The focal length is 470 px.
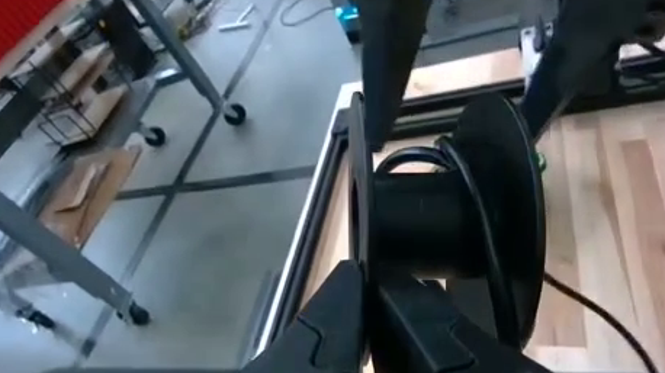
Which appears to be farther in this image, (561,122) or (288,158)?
(288,158)

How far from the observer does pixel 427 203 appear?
12.6cm

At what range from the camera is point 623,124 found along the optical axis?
597 millimetres

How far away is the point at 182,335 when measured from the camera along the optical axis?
1.70 m

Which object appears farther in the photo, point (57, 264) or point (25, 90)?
point (25, 90)

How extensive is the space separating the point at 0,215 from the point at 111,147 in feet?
2.56

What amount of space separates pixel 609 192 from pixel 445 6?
7.098ft

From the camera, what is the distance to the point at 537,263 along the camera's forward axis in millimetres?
108

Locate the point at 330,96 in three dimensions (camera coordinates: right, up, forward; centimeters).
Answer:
(-1.4, 44.8, 235.9)

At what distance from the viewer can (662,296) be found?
0.45m

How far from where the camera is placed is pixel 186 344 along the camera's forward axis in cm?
166.0

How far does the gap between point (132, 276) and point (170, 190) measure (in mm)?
511

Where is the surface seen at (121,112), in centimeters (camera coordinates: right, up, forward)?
(-103.2, 36.1, 226.7)

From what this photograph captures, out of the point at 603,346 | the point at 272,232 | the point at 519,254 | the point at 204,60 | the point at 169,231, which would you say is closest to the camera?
the point at 519,254

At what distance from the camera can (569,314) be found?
0.47 metres

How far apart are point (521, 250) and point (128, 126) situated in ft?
7.40

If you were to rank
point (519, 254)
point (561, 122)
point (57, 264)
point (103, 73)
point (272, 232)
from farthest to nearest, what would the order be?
point (103, 73), point (272, 232), point (57, 264), point (561, 122), point (519, 254)

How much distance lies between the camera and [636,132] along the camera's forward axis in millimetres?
581

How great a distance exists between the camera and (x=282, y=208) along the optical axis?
194.6 cm

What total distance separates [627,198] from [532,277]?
0.51m

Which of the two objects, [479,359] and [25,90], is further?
[25,90]

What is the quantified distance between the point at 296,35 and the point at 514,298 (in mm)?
3011

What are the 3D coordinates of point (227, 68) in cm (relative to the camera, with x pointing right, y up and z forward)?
(-68.0, 75.6, 302.5)
